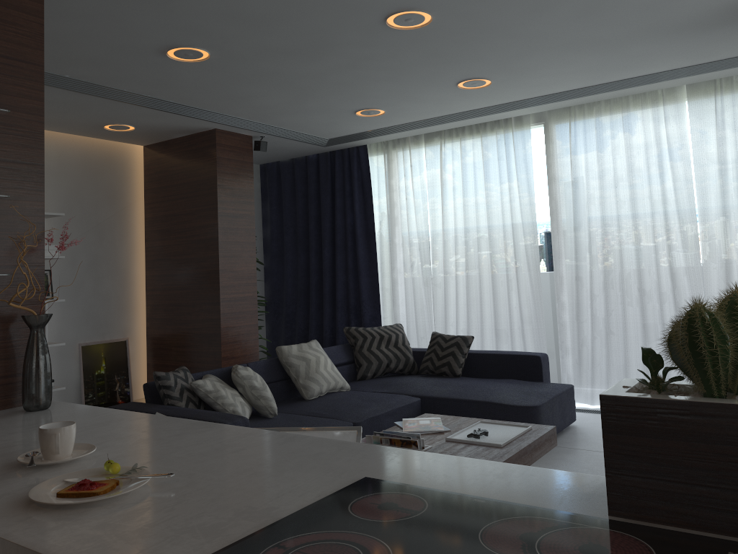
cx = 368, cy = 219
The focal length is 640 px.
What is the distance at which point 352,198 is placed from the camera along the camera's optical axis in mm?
6869

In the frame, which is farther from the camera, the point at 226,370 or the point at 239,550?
the point at 226,370

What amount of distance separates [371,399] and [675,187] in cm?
288

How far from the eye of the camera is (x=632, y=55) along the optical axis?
13.8ft

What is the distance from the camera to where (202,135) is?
5.78 meters

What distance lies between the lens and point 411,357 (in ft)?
18.1

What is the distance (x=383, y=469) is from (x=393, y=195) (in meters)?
5.27

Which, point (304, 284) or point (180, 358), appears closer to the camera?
point (180, 358)

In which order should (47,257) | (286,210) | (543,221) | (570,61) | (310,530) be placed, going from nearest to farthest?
(310,530) < (570,61) < (47,257) < (543,221) < (286,210)

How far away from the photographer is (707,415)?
3.32 feet

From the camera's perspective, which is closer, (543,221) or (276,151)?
(543,221)

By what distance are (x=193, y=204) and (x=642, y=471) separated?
205 inches

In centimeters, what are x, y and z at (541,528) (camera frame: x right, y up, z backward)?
(28, -50, -104)

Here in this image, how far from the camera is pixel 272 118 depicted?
17.8 feet

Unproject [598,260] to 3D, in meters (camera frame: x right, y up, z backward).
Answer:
(1.94, -0.34, -5.38)

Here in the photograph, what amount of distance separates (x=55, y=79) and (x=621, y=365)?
4.74m

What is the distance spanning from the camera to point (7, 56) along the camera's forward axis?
8.02 feet

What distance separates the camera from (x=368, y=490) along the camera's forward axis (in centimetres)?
127

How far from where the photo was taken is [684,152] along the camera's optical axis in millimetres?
4997

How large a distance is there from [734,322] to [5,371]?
2.36 metres

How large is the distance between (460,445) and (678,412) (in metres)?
2.21

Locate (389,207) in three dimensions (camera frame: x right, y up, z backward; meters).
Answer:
(0.21, 0.13, -6.57)

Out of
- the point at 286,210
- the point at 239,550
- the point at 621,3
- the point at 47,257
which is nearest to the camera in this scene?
the point at 239,550
